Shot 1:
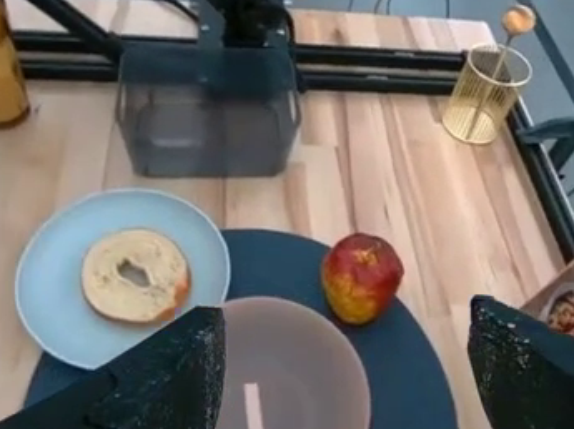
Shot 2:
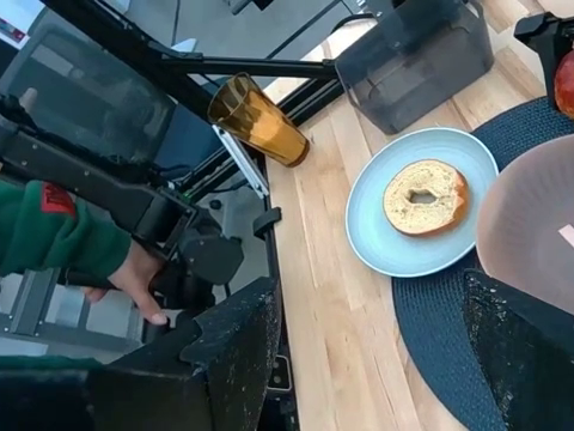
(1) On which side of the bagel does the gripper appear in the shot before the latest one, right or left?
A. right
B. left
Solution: A.
